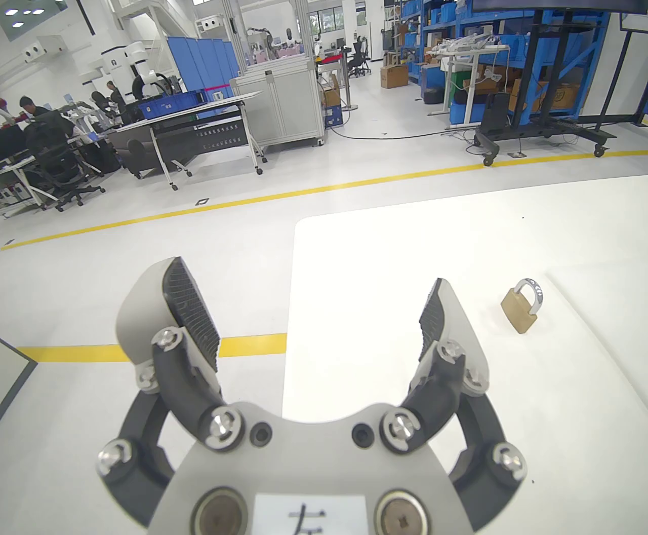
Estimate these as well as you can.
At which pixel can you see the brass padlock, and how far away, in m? (519, 309), 0.3 m
